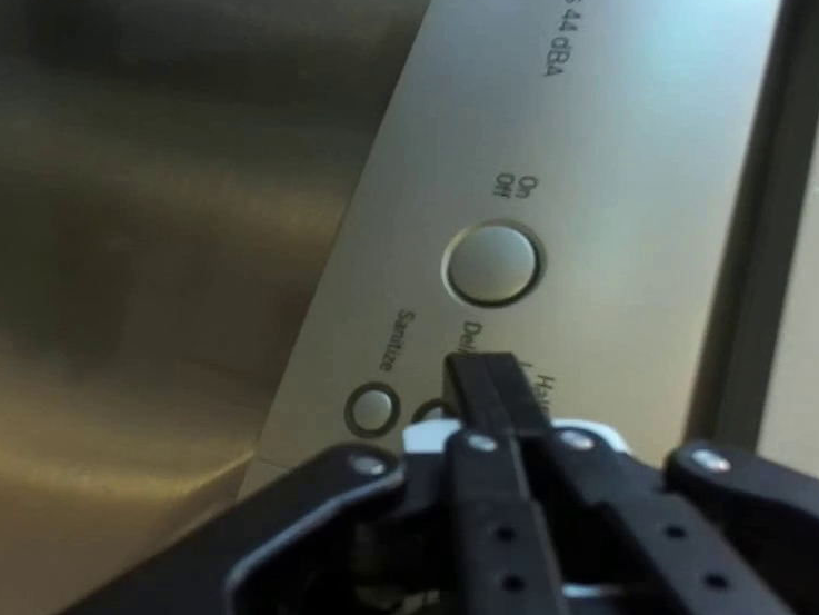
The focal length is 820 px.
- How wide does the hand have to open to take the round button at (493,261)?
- I'd say 2.0 centimetres.
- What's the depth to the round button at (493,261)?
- It's about 18.6 centimetres away.
